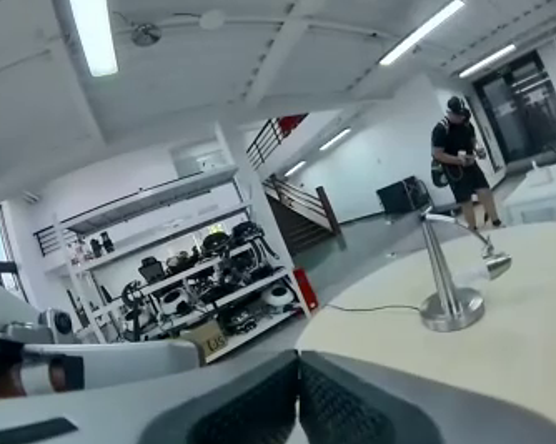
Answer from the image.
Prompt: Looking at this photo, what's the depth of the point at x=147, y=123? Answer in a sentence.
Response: The point at x=147, y=123 sits about 2.86m away.

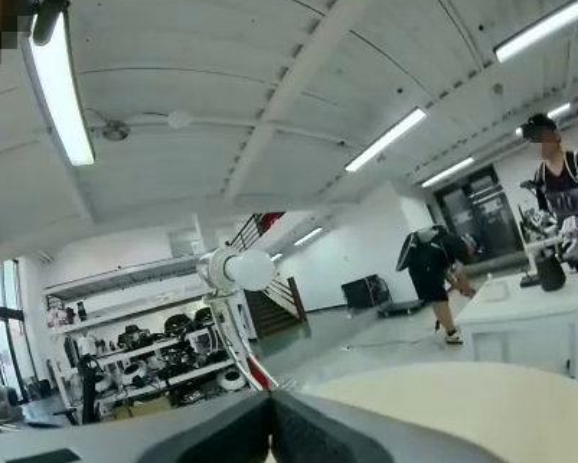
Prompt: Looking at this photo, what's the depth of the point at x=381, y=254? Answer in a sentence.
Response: The point at x=381, y=254 sits about 4.73m away.

